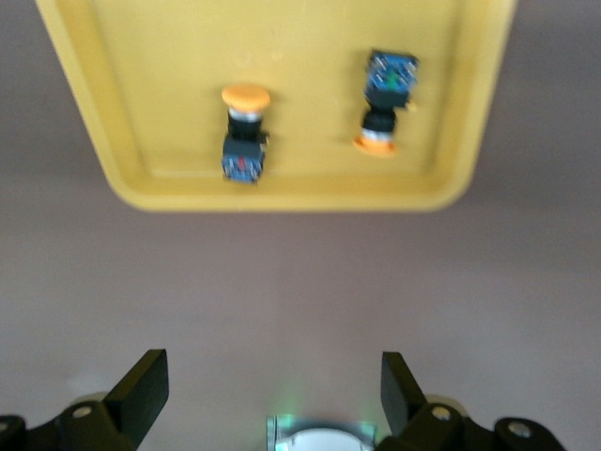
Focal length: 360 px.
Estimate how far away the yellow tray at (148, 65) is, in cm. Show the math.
Real size ~ 33.6 cm
Opposite edges: (79, 105), (488, 105)
Size in the image = 488 - 79 = 409 px
Depth = focal length * real size / size in the image = 360 * 33.6 / 409 = 29.6 cm
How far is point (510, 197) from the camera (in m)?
0.360
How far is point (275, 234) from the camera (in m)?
0.404
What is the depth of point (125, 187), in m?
0.345
